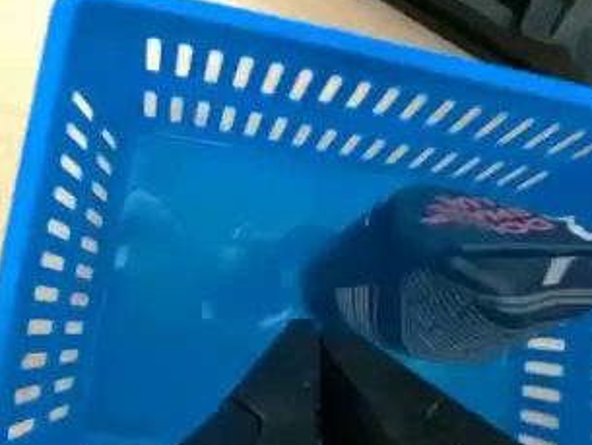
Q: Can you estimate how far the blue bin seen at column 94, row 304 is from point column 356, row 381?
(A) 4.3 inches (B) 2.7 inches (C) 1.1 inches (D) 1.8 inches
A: A
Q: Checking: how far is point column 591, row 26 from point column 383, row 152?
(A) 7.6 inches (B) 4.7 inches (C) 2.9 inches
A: C
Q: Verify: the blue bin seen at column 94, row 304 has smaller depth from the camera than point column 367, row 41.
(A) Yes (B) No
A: B
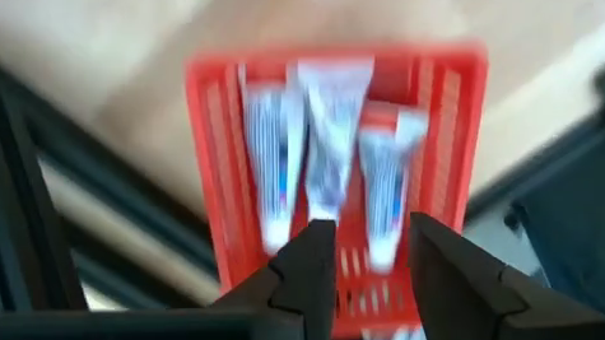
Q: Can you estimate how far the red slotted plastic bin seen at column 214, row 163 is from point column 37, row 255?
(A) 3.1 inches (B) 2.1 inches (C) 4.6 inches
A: A
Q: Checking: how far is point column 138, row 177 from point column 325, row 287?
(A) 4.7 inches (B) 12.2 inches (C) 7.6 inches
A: C
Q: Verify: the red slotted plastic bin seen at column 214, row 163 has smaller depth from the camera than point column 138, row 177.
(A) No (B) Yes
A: B
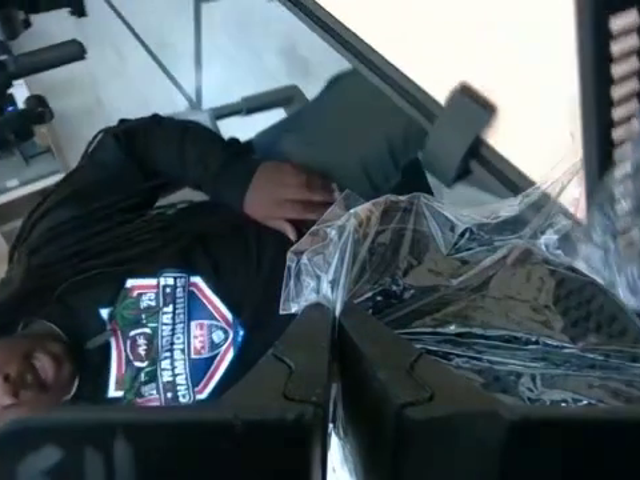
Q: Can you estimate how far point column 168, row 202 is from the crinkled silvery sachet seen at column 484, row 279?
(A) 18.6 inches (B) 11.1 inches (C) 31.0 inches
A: A
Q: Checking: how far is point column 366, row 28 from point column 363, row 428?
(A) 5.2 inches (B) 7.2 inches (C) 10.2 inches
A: C
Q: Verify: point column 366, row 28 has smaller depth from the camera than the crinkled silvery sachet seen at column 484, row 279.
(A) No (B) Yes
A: A
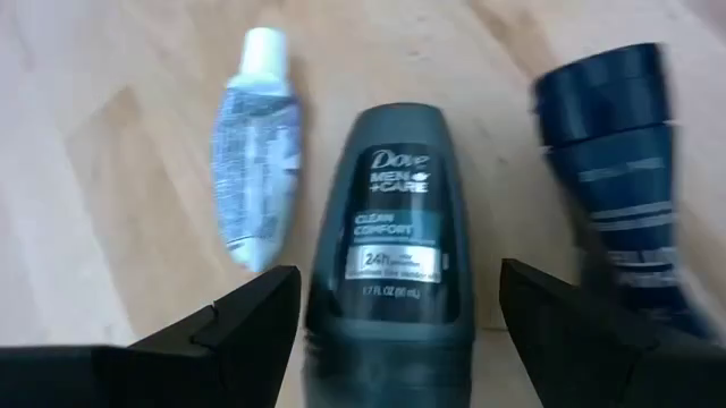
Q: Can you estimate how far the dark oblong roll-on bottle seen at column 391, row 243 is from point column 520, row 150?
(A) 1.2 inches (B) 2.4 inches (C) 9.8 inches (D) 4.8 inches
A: B
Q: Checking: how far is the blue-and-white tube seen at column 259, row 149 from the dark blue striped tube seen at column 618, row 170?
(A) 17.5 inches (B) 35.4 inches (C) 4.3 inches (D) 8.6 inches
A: C
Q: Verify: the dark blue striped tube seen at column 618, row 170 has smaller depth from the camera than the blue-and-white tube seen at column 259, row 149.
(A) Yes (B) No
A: A
